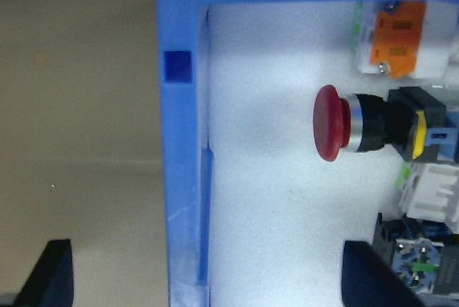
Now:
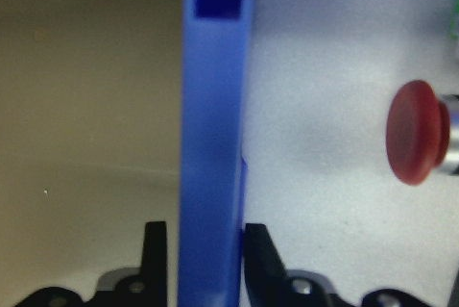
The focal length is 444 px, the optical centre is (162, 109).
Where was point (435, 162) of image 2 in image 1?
[342, 145]
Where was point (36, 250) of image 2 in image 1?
[47, 234]
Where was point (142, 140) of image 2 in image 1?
[129, 139]
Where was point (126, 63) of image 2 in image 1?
[112, 78]
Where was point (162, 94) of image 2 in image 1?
[143, 101]
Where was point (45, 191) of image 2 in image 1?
[52, 186]
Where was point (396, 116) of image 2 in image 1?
[316, 112]
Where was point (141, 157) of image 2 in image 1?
[129, 152]
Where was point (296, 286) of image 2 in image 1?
on the gripper
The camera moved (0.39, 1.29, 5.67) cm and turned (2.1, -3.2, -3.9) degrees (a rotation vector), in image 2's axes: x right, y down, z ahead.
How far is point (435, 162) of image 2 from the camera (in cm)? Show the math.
Match in image 1: (342, 145)
Lens distortion: small
With the camera's turn undone = (342, 145) rotated by (-2.1, 3.2, 3.9) degrees = (369, 176)
Disparity in x = 369 − 435 = -66 px
Pixels from centre = 369 − 162 = 207 px
Depth = (focal length × move right − pixels from centre × move ahead) ÷ disparity = (444 × 0.39 − 207 × 5.67) ÷ (-66) = (173.16 − 1173.69) ÷ (-66) = -1000.53 ÷ (-66) = 15.2 cm
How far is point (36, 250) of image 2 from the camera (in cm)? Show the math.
Match in image 1: (47, 234)
Lens distortion: small
With the camera's turn undone = (47, 234) rotated by (-2.1, 3.2, 3.9) degrees = (63, 243)
Disparity in x = 63 − 36 = 27 px
Pixels from centre = 63 − 162 = -99 px
Depth = (focal length × move right − pixels from centre × move ahead) ÷ disparity = (444 × 0.39 − (-99) × 5.67) ÷ 27 = (173.16 − (-561.33)) ÷ 27 = 734.49 ÷ 27 = 27.2 cm
